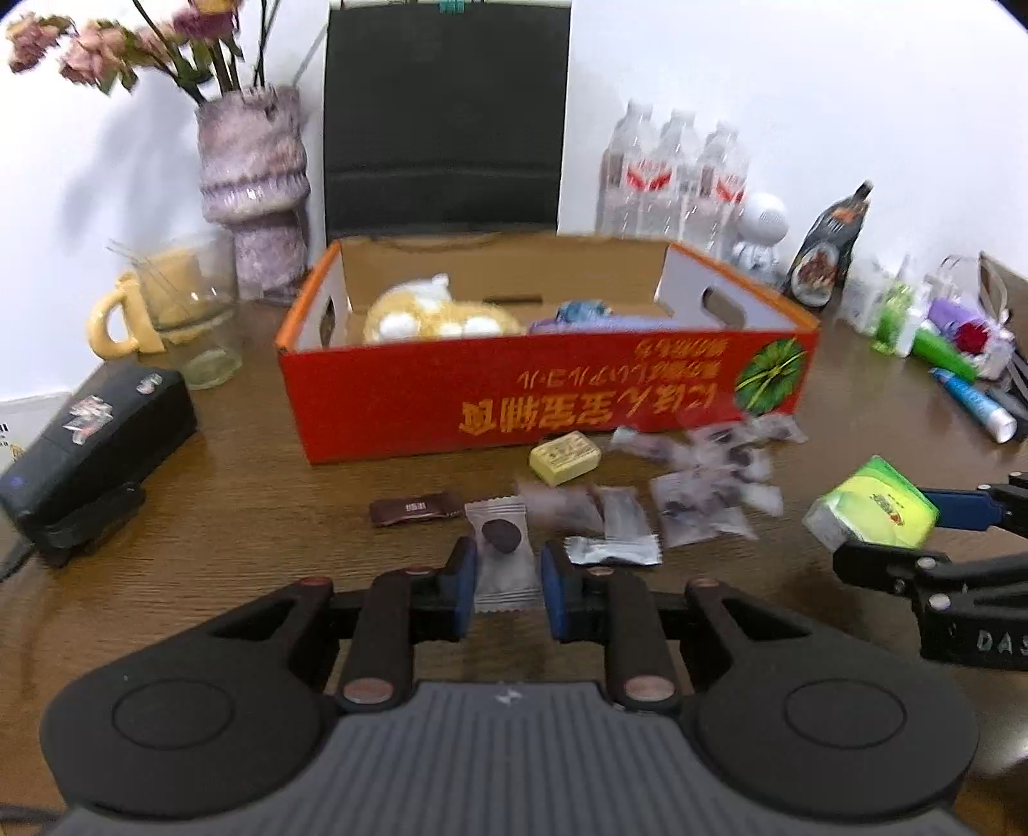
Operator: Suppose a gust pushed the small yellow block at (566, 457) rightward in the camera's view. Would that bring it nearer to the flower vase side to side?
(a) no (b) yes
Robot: a
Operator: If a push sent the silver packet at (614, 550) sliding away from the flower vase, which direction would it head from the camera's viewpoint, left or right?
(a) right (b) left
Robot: a
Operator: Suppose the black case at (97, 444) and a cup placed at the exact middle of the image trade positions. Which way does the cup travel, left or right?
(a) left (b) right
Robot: a
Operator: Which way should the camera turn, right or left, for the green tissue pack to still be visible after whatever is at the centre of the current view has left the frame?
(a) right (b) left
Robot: a
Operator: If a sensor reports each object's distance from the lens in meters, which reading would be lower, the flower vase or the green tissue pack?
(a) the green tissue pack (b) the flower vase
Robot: a
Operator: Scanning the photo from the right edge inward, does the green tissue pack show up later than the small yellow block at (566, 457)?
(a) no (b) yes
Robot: a
